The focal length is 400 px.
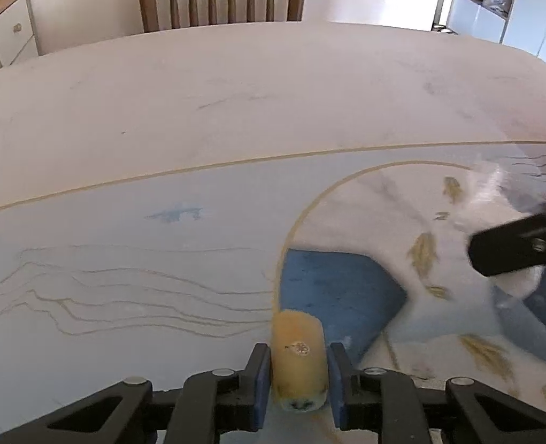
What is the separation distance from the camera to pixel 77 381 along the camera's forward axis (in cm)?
16.6

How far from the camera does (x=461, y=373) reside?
173 mm

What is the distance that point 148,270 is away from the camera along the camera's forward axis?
0.213m

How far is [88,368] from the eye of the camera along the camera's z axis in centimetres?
17.1

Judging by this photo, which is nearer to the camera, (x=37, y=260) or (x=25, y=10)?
(x=37, y=260)

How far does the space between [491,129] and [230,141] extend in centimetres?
24.4

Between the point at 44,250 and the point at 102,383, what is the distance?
102 mm

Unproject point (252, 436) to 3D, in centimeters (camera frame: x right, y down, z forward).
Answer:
(-1.0, 9.1, 15.3)

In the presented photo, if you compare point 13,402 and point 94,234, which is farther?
point 94,234

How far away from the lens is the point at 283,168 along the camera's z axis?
0.276 m

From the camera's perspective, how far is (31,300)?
0.196 metres

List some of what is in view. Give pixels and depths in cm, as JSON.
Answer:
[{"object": "counter", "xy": [195, 105], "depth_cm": 33.4}]

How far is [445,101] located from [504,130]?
0.218ft

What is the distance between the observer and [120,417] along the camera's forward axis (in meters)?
0.074

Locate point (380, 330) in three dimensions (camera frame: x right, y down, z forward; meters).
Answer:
(0.054, 0.054, 0.190)

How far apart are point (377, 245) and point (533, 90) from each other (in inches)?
15.32

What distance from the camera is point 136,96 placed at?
1.144 feet

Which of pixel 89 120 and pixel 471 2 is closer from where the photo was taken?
pixel 89 120
